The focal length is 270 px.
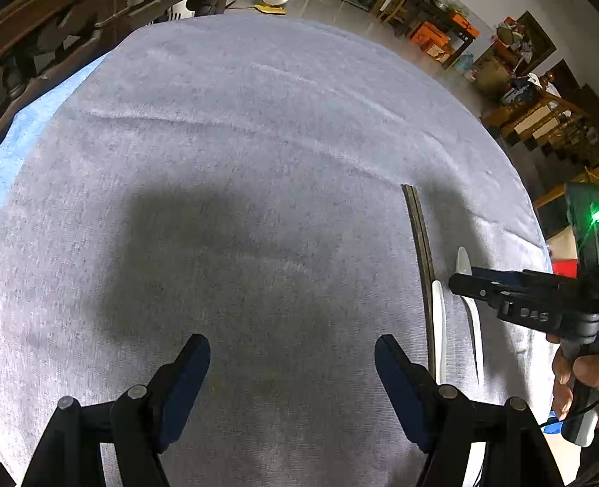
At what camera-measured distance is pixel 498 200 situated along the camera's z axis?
13.29 inches

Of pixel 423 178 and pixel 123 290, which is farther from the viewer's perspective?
pixel 423 178

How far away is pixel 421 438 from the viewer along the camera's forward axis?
0.192 ft

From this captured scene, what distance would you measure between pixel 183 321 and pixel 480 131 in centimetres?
62.3

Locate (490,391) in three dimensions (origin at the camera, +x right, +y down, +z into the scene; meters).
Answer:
(0.207, 0.150, 0.197)

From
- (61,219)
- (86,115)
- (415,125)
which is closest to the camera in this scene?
(61,219)

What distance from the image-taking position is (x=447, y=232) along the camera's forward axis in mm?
245

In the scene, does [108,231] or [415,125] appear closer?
[108,231]

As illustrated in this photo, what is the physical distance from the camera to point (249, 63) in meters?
0.240

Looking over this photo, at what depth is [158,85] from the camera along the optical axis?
188mm

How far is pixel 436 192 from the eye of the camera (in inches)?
10.33

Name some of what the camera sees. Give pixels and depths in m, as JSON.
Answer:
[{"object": "grey cloth", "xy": [225, 186], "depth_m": 0.173}]

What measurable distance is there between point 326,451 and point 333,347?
0.232 ft

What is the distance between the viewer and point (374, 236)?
203 mm

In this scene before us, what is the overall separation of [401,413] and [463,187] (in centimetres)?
31.1

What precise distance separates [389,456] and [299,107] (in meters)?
0.305

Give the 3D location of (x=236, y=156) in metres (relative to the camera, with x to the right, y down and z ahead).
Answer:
(-0.046, -0.065, 0.186)

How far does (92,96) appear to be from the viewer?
0.160 meters
